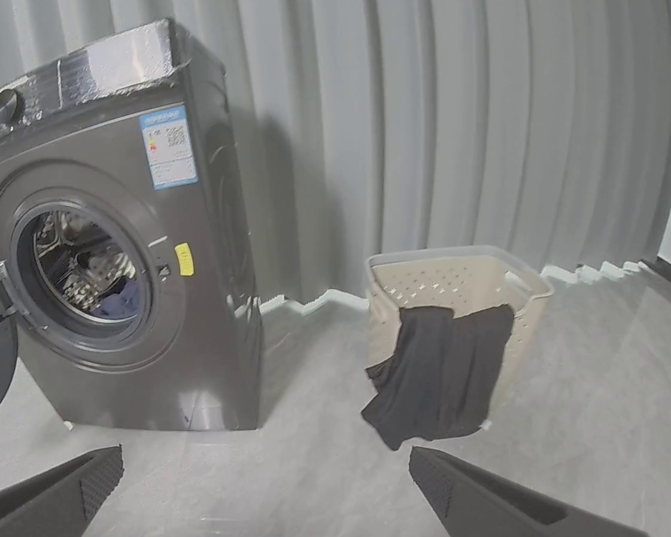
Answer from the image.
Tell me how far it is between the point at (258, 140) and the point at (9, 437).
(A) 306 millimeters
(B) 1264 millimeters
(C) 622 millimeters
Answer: (B)
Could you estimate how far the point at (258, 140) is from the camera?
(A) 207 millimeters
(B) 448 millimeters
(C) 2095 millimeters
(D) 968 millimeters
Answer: (D)
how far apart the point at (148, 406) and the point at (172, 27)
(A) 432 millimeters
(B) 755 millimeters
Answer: (B)
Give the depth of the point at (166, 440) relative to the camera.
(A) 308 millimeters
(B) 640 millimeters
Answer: (B)
